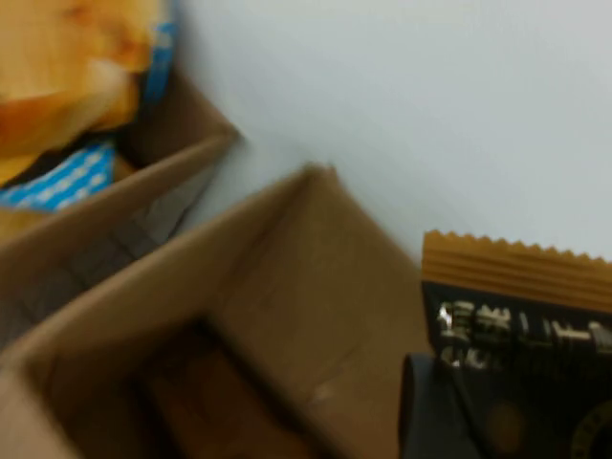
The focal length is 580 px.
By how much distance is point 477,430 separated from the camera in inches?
4.19

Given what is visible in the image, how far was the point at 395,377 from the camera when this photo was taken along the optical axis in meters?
0.345

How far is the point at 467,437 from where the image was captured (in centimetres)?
8.6

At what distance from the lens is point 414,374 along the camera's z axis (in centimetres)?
10.4

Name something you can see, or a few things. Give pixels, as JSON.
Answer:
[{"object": "packet", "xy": [516, 277]}]

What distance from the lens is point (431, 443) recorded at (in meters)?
0.084
